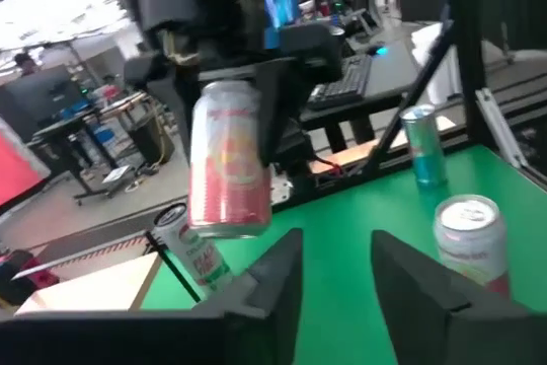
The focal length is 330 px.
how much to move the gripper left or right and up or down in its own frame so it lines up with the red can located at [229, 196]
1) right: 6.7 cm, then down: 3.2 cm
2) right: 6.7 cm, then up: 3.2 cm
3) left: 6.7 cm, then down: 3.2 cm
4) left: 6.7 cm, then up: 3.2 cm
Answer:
3
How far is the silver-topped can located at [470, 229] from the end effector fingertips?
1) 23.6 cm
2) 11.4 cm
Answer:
1
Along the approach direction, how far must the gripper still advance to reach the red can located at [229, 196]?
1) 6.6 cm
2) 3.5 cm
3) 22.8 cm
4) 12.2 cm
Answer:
4
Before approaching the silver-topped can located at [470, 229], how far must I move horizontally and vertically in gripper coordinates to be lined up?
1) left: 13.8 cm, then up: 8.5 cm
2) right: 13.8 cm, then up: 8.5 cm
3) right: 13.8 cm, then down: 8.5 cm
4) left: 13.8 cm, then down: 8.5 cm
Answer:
3
